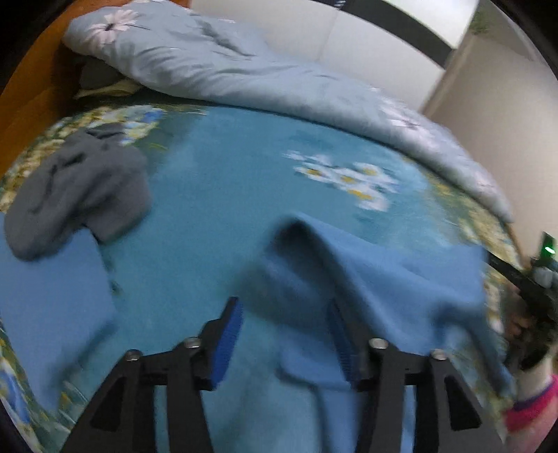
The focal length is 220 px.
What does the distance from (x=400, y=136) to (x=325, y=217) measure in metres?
0.409

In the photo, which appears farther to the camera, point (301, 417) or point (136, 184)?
point (136, 184)

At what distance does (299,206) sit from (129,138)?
331 mm

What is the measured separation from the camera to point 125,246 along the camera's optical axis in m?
0.180

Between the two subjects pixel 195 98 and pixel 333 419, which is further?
pixel 195 98

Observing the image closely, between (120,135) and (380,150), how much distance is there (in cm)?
57.5

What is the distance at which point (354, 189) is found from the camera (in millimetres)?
336

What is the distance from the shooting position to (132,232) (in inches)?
7.52

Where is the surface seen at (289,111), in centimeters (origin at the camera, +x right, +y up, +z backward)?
(1.6, 30.5, -41.8)

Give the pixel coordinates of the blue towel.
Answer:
(401, 279)

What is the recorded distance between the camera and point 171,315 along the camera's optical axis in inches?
6.34

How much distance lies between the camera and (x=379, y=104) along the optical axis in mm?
520

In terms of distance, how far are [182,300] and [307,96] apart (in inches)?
19.30

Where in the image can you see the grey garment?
[77, 188]

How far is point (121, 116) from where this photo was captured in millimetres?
307

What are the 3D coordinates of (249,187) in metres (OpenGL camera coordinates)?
(-0.044, 0.076, -0.273)

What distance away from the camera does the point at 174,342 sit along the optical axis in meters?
0.150

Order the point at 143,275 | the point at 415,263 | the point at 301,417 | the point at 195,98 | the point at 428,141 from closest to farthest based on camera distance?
1. the point at 301,417
2. the point at 143,275
3. the point at 415,263
4. the point at 195,98
5. the point at 428,141

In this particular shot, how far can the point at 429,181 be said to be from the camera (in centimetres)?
46.8
